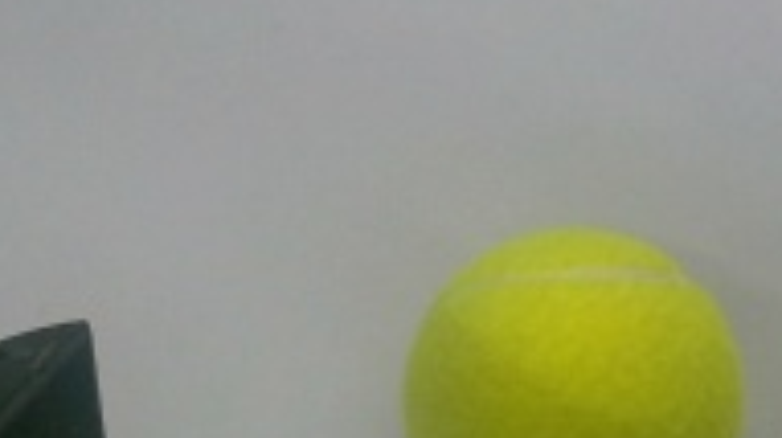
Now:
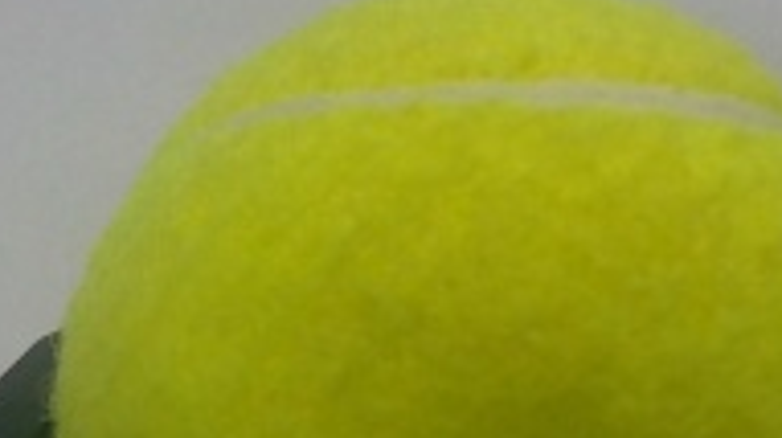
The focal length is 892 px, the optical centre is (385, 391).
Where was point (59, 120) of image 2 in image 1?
[320, 222]
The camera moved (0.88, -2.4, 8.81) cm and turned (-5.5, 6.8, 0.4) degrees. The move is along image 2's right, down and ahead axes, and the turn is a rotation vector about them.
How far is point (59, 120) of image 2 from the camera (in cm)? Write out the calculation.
Same point in image 1: (320, 222)
Lens distortion: small
With the camera's turn undone = (320, 222) rotated by (5.5, -6.8, -0.4) degrees = (208, 129)
Disparity in x = 208 - 59 = 149 px
Pixels from centre = 208 - 385 = -177 px
Depth = (focal length × move right - pixels from centre × move ahead) / disparity = (892 × 0.88 - (-177) × 8.81) / 149 = (784.96 - (-1559.37)) / 149 = 2344.33 / 149 = 15.7 cm
